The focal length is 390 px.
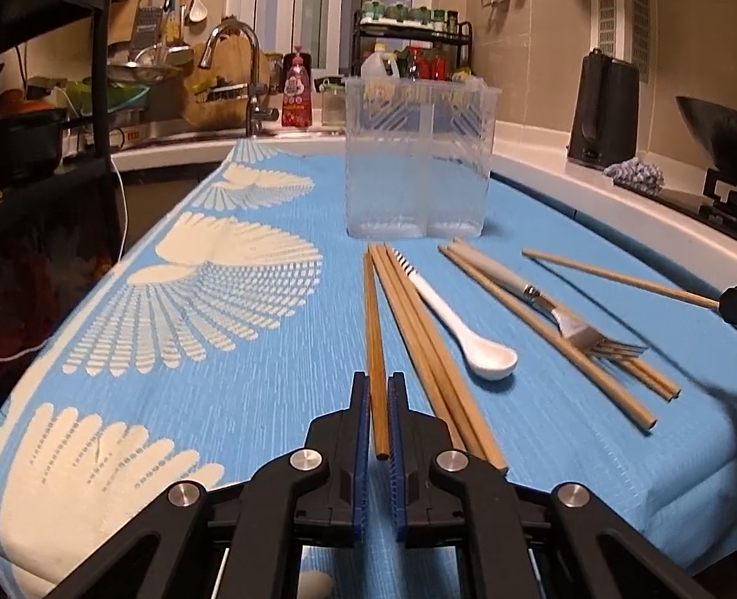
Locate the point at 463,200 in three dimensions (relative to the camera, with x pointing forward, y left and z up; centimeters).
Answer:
(38.3, -9.7, 10.0)

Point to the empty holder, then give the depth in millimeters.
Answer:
[417, 160], 357 millimeters

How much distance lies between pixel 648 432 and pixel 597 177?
54.7 centimetres

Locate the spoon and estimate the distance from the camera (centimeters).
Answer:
(489, 359), 18.8 centimeters

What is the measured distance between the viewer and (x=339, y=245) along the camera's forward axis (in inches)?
14.02

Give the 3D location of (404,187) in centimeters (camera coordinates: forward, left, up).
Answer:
(36.7, -3.5, 10.7)

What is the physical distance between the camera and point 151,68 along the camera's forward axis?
0.918 meters

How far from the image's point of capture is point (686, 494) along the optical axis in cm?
11.4

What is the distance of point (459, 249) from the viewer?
1.069 feet

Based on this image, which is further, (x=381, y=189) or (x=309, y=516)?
(x=381, y=189)

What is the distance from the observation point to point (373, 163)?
0.354m

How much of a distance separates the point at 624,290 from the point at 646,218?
0.127 m

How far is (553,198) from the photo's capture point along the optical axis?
52.8 cm

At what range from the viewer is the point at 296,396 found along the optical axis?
0.180 metres

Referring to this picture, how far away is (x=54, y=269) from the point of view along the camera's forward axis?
0.673m

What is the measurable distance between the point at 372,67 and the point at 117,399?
4.004 feet

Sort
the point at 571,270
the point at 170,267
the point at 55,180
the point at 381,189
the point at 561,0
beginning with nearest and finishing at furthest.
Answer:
the point at 170,267 → the point at 571,270 → the point at 381,189 → the point at 55,180 → the point at 561,0

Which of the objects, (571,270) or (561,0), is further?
(561,0)

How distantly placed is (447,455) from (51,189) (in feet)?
2.460
